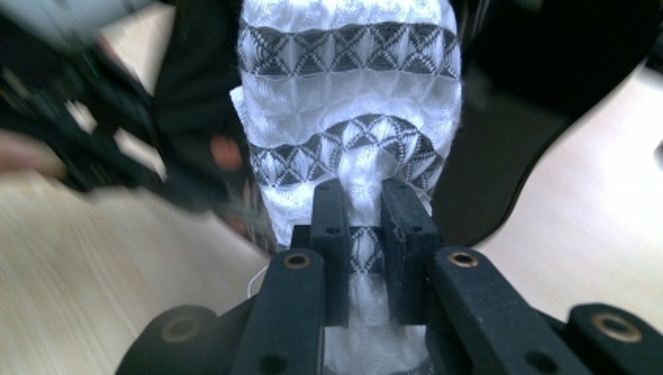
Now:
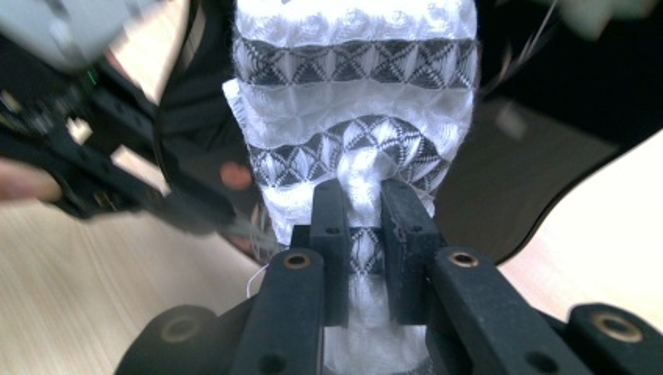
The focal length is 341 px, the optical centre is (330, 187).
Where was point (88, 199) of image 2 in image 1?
[89, 174]
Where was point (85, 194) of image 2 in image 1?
[86, 170]
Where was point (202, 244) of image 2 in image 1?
[200, 232]
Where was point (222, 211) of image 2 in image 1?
[215, 190]
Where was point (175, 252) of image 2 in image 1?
[175, 240]
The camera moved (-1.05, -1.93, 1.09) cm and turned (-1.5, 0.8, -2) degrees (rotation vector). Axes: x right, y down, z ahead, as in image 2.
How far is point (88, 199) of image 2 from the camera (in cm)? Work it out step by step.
In image 1: (89, 174)
Lens distortion: small
With the camera's turn undone = (89, 174) rotated by (1.5, -0.8, 2) degrees = (82, 156)
Parallax in y = 156 - 199 = -43 px
Pixels from centre = 156 - 187 = -31 px
Depth = (focal length · move down - pixels from centre · move ahead) / parallax = (341 · (-1.93) - (-31) · 1.09) / (-43) = (-658.13 - (-33.79)) / (-43) = -624.34 / (-43) = 14.5 cm
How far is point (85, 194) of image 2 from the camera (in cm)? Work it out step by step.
In image 1: (86, 170)
Lens distortion: small
With the camera's turn undone = (86, 170) rotated by (1.5, -0.8, 2) degrees = (79, 152)
Parallax in y = 152 - 194 = -42 px
Pixels from centre = 152 - 187 = -35 px
Depth = (focal length · move down - pixels from centre · move ahead) / parallax = (341 · (-1.93) - (-35) · 1.09) / (-42) = (-658.13 - (-38.15)) / (-42) = -619.98 / (-42) = 14.8 cm
